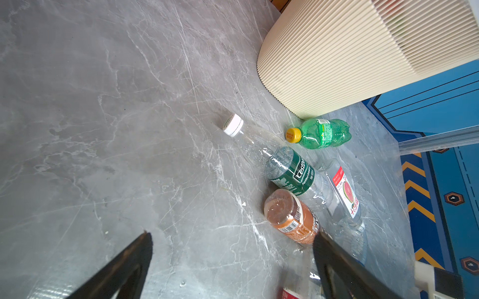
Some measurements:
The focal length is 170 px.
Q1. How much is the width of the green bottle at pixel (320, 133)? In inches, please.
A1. Around 2.4 in, I'd say.

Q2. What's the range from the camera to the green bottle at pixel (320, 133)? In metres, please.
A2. Looks like 0.351 m.

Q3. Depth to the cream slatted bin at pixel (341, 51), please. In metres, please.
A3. Approximately 0.249 m.

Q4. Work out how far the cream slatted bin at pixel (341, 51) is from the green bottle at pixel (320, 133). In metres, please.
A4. Just about 0.149 m.

